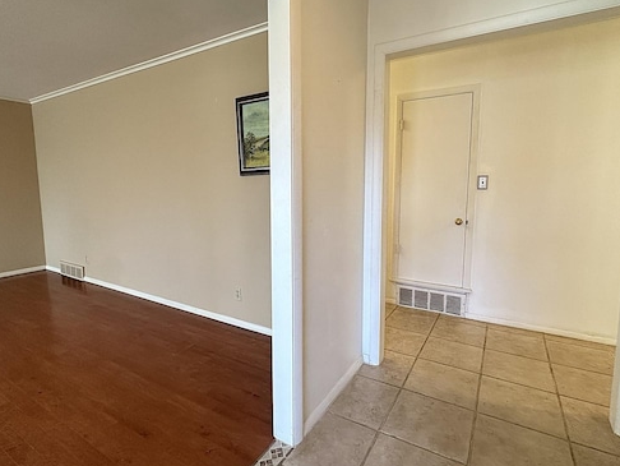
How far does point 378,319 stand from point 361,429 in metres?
0.73

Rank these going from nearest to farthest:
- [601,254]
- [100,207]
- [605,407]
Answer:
[605,407]
[601,254]
[100,207]

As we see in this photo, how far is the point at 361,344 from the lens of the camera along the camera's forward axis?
7.71ft

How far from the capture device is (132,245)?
12.3 ft

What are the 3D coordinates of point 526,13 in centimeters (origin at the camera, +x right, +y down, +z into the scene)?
(115, -117, 157)

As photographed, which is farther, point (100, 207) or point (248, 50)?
point (100, 207)

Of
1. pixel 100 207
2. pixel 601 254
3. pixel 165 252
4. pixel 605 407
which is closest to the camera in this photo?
pixel 605 407

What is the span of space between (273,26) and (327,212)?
943mm

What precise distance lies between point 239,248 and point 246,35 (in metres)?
1.84

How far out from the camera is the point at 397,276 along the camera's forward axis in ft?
11.2

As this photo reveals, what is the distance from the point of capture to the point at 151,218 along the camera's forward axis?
3.47m

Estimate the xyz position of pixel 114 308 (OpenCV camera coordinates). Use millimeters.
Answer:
(-2166, 818, 3479)

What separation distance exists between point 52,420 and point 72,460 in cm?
41

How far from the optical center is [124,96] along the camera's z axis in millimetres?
3479

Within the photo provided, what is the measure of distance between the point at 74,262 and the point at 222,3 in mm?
4255

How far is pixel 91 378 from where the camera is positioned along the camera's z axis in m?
2.24

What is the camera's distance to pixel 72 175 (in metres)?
4.33

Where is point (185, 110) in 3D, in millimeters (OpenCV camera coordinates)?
(-1223, -1215, 2987)

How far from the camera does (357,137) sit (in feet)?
6.59

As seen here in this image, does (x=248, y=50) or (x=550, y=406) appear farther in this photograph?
(x=248, y=50)

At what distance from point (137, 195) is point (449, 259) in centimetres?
350

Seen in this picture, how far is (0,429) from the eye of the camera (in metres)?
1.78

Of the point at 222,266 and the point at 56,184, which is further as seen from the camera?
the point at 56,184
